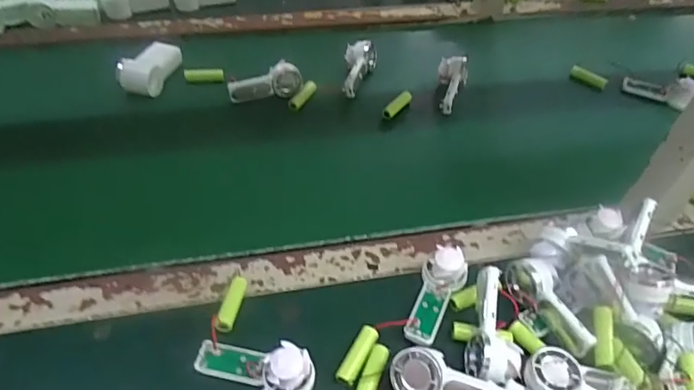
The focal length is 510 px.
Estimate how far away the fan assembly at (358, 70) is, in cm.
68.6
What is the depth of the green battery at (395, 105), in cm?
65.7
